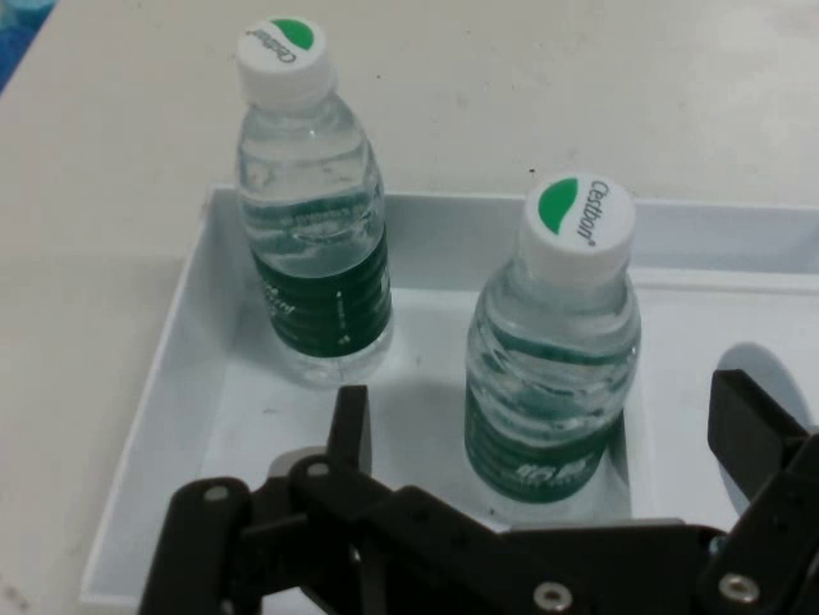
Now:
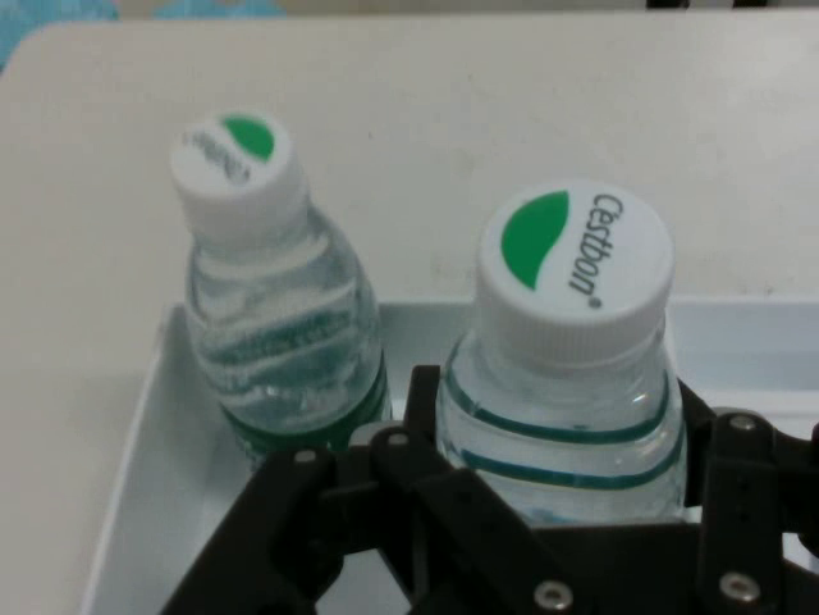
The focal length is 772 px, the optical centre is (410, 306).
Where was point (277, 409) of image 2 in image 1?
[300, 259]
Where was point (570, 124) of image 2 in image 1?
[556, 76]
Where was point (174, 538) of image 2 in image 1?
[207, 380]
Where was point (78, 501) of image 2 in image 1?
[125, 357]
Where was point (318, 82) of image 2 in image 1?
[336, 28]
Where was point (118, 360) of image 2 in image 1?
[158, 250]
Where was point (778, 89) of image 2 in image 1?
[740, 54]
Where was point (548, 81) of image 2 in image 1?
[540, 37]
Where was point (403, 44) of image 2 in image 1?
out of view
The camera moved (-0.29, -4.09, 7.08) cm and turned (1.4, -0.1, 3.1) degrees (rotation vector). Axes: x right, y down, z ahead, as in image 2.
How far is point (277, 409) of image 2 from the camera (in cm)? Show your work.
Match in image 1: (300, 259)
Lens distortion: small
With the camera's turn undone = (300, 259) rotated by (-1.4, 0.1, -3.1) degrees = (300, 284)
Disparity in y = 284 - 409 = -125 px
Pixels from centre = 284 - 306 = -22 px
Depth = (focal length * move down - pixels from centre * move ahead) / disparity = (772 * (-4.09) - (-22) * 7.08) / (-125) = (-3157.48 - (-155.76)) / (-125) = -3001.72 / (-125) = 24.0 cm
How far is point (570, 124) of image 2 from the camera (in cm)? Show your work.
Match in image 1: (556, 76)
Lens distortion: small
With the camera's turn undone = (556, 76) rotated by (-1.4, 0.1, -3.1) degrees = (544, 89)
Disparity in y = 89 - 124 = -35 px
Pixels from centre = 89 - 306 = -217 px
Depth = (focal length * move down - pixels from centre * move ahead) / disparity = (772 * (-4.09) - (-217) * 7.08) / (-35) = (-3157.48 - (-1536.36)) / (-35) = -1621.12 / (-35) = 46.3 cm
